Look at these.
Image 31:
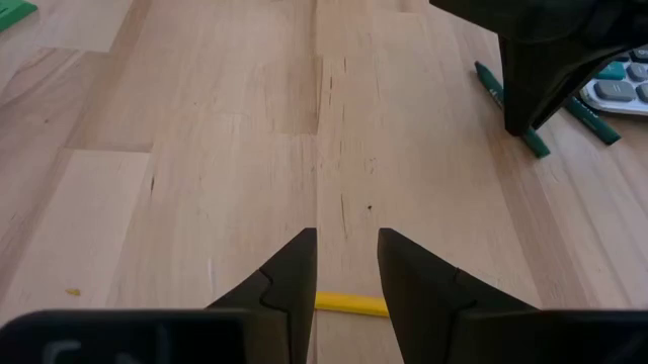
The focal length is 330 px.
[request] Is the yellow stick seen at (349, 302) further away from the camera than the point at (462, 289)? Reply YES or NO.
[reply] YES
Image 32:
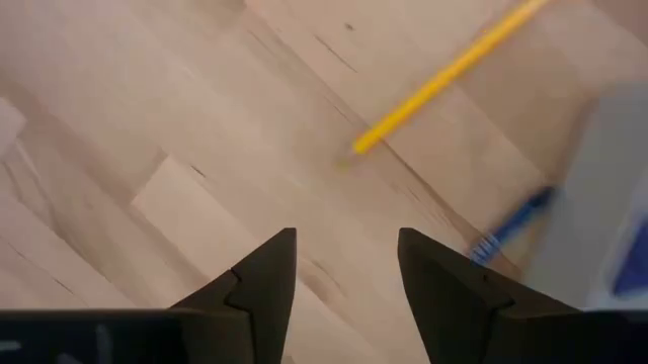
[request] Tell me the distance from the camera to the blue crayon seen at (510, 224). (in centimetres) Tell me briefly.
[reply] Roughly 17.3 centimeters.
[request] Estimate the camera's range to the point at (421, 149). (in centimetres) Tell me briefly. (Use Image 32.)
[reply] Around 17.5 centimeters.
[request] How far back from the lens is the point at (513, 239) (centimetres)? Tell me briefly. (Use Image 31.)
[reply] The point at (513, 239) sits about 17.9 centimeters away.
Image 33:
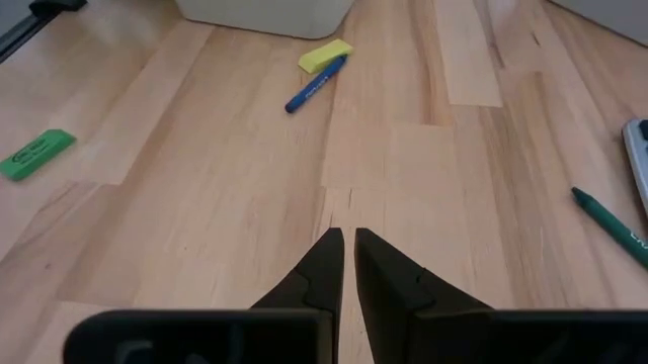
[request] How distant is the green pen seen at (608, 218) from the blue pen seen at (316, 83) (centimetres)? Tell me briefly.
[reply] Just about 22.1 centimeters.
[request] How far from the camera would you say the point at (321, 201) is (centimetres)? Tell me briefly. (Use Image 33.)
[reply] Its depth is about 21.3 centimeters.
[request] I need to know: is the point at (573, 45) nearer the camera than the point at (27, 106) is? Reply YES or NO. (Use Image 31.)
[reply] YES
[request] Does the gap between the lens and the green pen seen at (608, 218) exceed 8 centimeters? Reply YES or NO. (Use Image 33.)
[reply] YES
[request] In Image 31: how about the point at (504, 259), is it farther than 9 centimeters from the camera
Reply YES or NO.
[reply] YES
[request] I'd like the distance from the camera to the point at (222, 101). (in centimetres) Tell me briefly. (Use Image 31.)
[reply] Its depth is about 20.6 centimeters.
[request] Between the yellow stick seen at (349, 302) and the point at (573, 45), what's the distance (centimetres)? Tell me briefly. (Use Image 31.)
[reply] About 16.5 centimeters apart.
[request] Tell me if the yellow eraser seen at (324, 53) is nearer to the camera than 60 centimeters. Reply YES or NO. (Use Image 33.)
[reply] YES
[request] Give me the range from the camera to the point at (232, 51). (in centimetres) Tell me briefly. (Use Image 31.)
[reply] The point at (232, 51) sits about 23.0 centimeters away.
